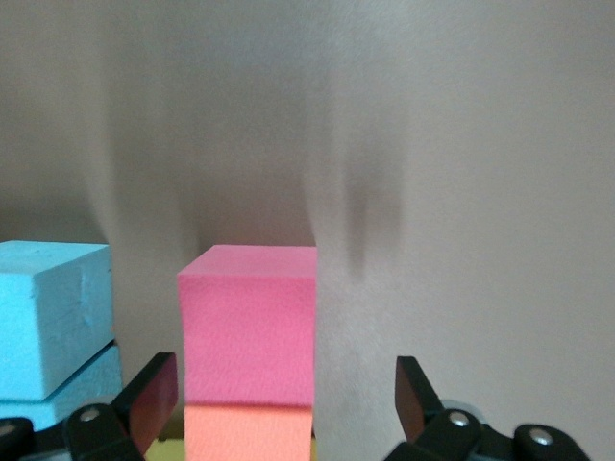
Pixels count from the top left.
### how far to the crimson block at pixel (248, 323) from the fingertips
1.3 inches

